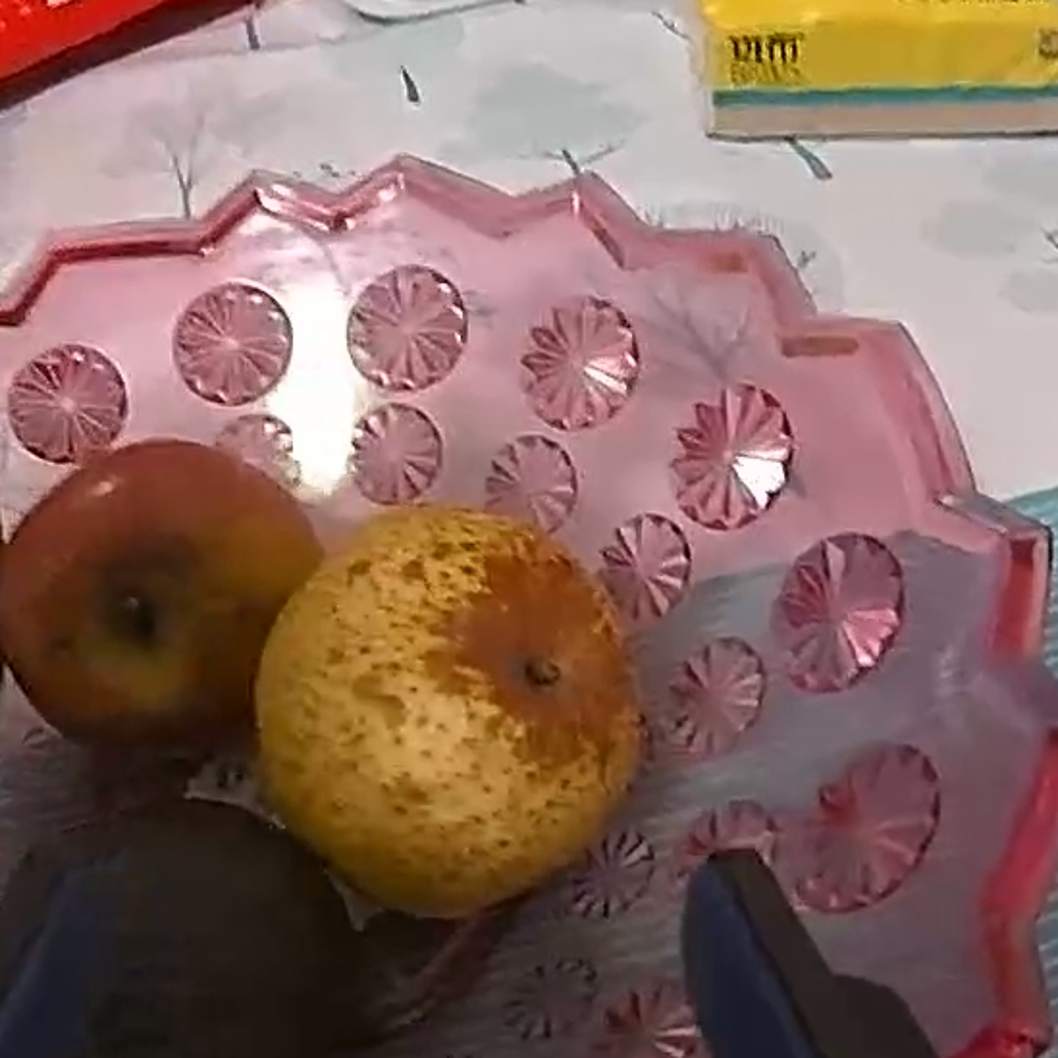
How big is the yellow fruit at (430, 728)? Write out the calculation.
True size ≈ 6.6 cm
Edges: (312, 847), (586, 573)
Size in the image = sqrt((586 - 312)^2 + (847 - 573)^2) = 387 px
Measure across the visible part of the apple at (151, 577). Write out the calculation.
True size ≈ 6.3 cm
Edges: (79, 739), (211, 445)
Size in the image = sqrt((211 - 79)^2 + (739 - 445)^2) = 322 px
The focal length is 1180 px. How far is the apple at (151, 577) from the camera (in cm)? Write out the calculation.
Depth = focal length * true size / size in the image = 1180 * 6.3 / 322 = 23.1 cm
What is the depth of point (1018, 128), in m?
0.35
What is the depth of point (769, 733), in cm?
20.1
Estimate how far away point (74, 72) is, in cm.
52.1
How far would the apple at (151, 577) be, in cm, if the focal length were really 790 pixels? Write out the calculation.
Depth = focal length * true size / size in the image = 790 * 6.3 / 322 = 15.5 cm
